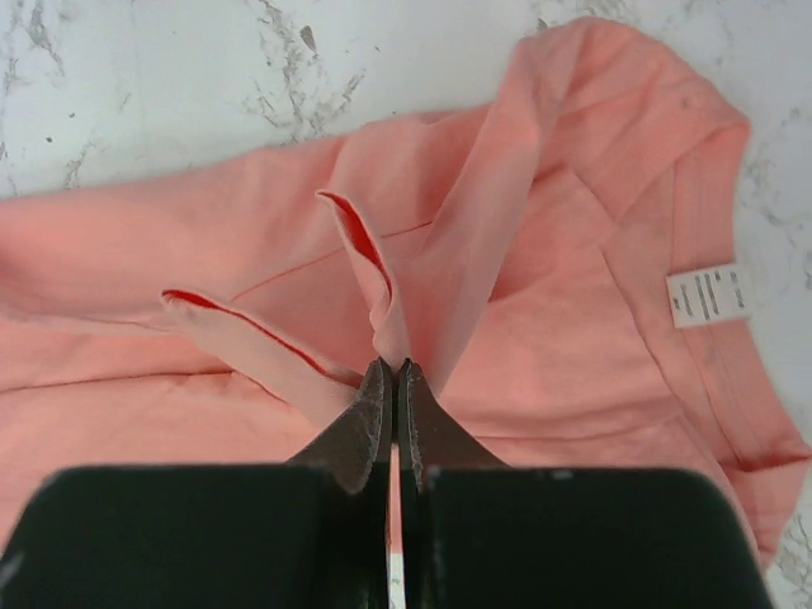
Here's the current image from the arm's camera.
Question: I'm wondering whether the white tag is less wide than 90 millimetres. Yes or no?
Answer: Yes

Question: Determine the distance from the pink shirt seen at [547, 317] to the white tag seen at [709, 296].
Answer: Around 76 millimetres

